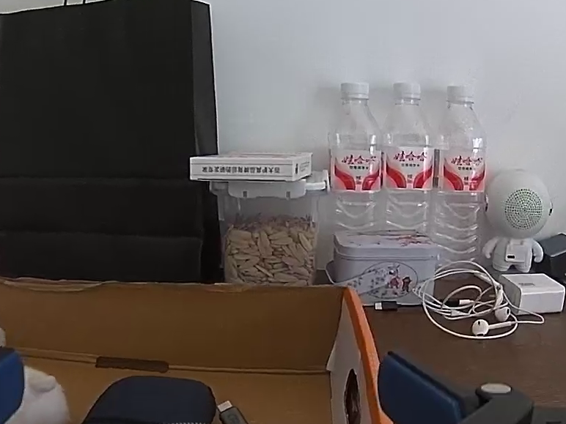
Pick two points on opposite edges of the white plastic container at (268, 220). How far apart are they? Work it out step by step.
Physical size ≈ 9.8 cm
Opposite edges: (223, 236), (317, 227)
Apparent size = √((317 - 223)² + (236 - 227)²) = 94 px
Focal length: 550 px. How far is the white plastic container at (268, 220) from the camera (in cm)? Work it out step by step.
Distance = focal length · physical size / apparent size = 550 · 9.8 / 94 = 57.3 cm
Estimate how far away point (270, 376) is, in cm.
39.1
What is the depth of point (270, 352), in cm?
39.5
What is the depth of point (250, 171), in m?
0.499
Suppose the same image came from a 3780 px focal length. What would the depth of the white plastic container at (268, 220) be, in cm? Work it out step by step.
Distance = focal length · physical size / apparent size = 3780 · 9.8 / 94 = 394.1 cm
